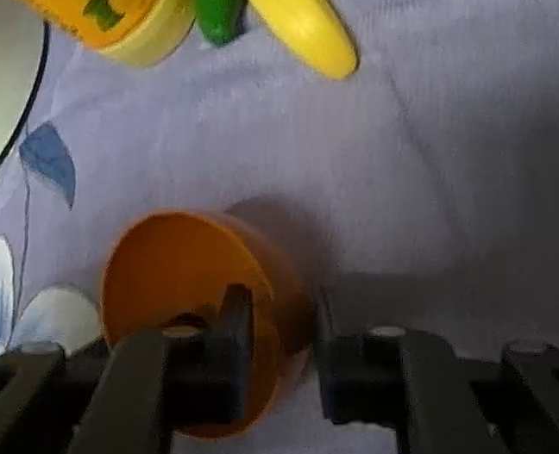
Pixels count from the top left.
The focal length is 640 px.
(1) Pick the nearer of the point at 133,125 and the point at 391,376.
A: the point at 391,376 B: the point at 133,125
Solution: A
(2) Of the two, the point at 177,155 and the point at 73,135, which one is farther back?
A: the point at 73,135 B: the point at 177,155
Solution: A
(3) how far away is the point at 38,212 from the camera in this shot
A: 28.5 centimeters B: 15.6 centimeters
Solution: A
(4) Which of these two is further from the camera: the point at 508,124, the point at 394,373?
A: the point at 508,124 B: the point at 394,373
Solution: A
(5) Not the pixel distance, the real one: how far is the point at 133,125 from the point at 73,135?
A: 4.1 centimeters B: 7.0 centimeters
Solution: A
